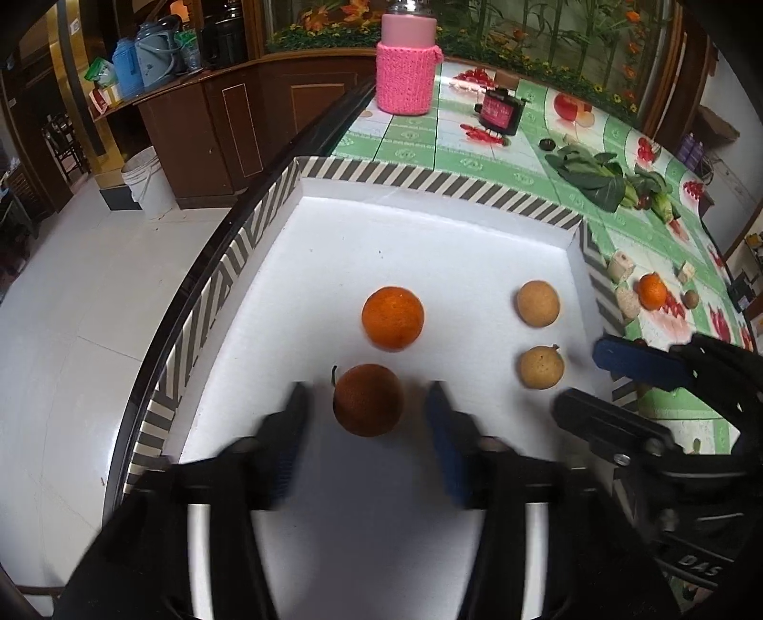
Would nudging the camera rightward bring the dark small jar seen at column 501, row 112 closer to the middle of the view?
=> yes
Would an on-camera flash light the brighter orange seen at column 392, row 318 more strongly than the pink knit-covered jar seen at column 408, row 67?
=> yes
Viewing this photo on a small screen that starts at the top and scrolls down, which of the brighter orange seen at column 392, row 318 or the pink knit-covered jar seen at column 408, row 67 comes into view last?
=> the brighter orange
